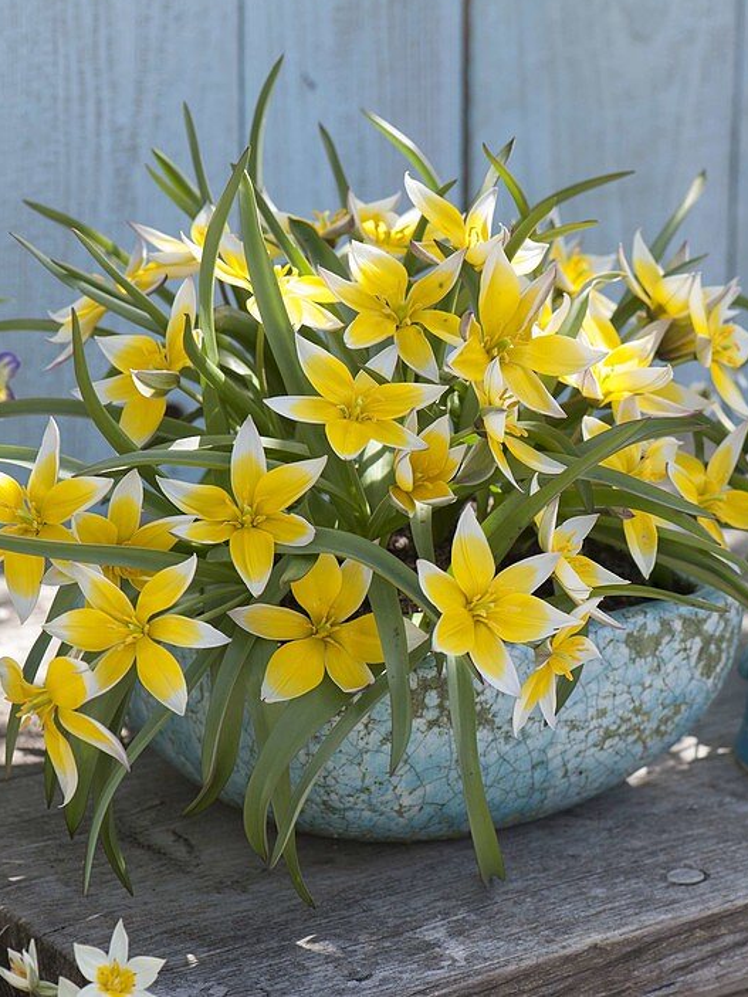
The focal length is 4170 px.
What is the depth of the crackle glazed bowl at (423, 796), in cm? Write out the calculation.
Edge pixels: (154, 743), (742, 635)
True size ≈ 28.5 cm
Apparent size = sqrt((742 - 154)^2 + (743 - 635)^2) = 598 px
Distance = focal length * true size / apparent size = 4170 * 28.5 / 598 = 198.7 cm
